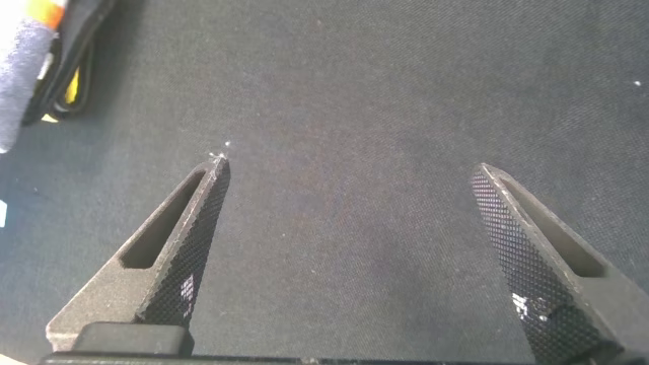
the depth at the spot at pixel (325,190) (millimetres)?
About 238 mm

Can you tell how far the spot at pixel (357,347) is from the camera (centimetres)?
About 24.0 cm

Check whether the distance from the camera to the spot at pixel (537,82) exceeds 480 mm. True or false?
False

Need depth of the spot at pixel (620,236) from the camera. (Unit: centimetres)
About 20.1 cm

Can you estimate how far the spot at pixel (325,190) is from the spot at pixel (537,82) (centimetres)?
About 15.6 cm

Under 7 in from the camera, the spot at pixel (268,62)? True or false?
False

